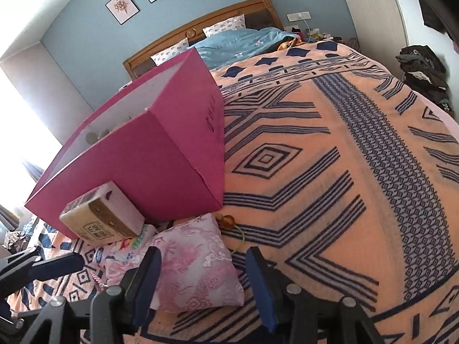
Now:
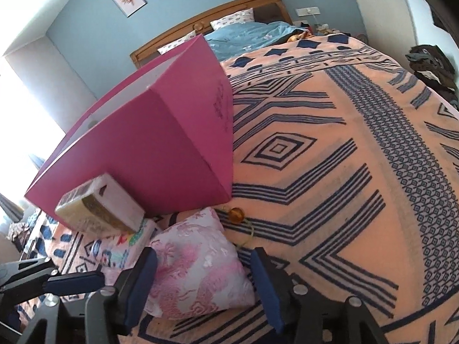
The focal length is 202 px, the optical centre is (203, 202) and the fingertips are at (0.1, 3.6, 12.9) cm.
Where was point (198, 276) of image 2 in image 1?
[197, 274]
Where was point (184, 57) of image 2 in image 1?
[178, 74]
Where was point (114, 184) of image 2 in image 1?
[118, 191]
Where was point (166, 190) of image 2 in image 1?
[162, 199]
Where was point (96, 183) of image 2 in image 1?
[102, 189]
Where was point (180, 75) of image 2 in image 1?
[175, 94]
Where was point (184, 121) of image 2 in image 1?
[179, 139]
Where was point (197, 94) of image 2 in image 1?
[191, 111]
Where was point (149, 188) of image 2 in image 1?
[147, 197]
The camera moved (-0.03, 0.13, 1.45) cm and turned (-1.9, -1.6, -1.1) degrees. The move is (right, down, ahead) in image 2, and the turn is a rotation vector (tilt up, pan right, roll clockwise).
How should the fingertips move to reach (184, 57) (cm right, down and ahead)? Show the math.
Same point in image 1: (178, 74)
Lens distortion: too large to triangulate
Depth by eye ≈ 13.2 cm
Right of the camera ≈ -1.5 cm
Down from the camera ≈ -11.8 cm
Offset = (right, down, depth) - fingertips = (-1.5, -11.8, 13.2) - (0.1, 3.6, 12.9) = (-1.6, -15.4, 0.3) cm
Between the fingers? no
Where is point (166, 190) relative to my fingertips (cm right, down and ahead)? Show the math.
Same point in image 1: (162, 199)
Lens distortion: small
With the camera's turn undone = (162, 199) rotated by (1.9, 1.6, 1.1) degrees = (168, 192)
Disparity in x = 168 - 166 = 2 px, too small to triangulate
Depth by eye ≈ 15.7 cm
Right of the camera = (x - centre x) · depth / focal length = (166 - 203) · 15.7 / 202 = -2.9 cm
Down from the camera = (y - centre y) · depth / focal length = (190 - 202) · 15.7 / 202 = -0.9 cm
Offset = (right, down, depth) - fingertips = (-2.9, -0.9, 15.7) - (0.1, 3.6, 12.9) = (-3.0, -4.5, 2.8) cm
Between the fingers? no
